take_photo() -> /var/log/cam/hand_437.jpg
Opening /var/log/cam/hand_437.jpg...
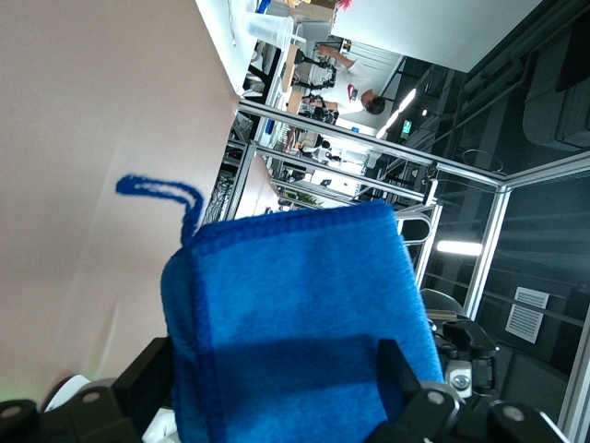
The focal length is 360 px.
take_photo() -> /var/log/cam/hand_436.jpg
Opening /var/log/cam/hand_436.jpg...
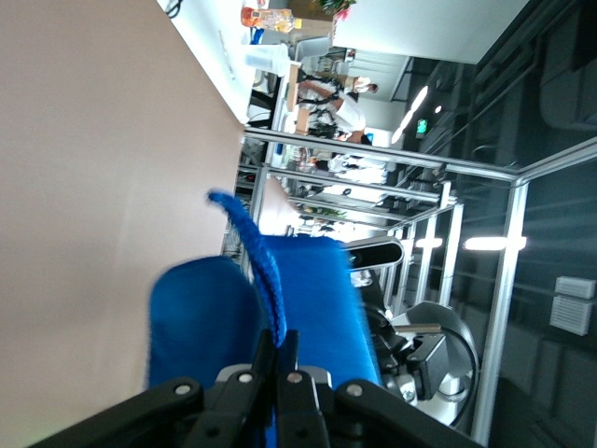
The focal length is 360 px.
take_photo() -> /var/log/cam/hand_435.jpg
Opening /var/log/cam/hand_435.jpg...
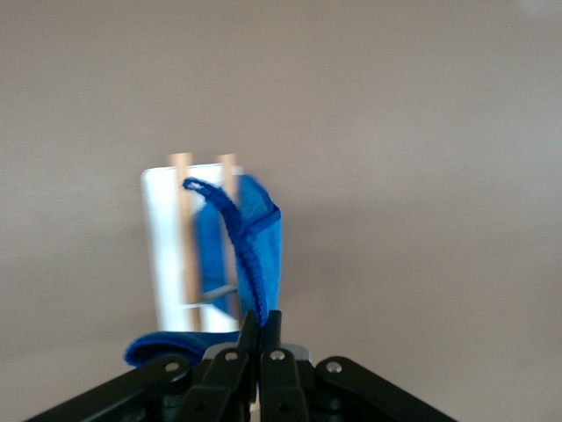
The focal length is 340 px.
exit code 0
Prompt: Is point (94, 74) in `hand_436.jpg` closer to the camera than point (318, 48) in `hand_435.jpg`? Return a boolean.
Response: false

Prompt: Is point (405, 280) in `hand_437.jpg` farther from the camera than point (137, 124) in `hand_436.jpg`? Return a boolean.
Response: false

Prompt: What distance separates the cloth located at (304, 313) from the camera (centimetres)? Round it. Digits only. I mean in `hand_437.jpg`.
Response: 15

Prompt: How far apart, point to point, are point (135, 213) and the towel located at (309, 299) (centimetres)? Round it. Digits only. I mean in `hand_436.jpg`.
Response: 72

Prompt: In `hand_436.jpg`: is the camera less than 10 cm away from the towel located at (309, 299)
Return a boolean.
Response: false

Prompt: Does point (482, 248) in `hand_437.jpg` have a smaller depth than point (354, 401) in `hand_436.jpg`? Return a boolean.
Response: false

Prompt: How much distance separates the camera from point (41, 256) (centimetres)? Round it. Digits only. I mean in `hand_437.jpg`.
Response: 58

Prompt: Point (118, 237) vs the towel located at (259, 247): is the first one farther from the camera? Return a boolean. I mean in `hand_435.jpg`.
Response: true

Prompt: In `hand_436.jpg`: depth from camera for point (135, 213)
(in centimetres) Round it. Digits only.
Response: 80

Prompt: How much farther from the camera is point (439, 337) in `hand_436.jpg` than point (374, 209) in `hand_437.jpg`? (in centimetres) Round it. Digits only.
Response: 11

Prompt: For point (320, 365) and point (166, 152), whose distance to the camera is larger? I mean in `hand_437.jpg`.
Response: point (166, 152)

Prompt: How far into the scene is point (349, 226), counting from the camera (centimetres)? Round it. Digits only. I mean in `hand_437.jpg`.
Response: 16

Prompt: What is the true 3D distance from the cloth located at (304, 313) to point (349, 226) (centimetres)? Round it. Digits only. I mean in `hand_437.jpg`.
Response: 4

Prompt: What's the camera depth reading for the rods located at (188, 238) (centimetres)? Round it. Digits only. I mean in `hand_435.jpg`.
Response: 39

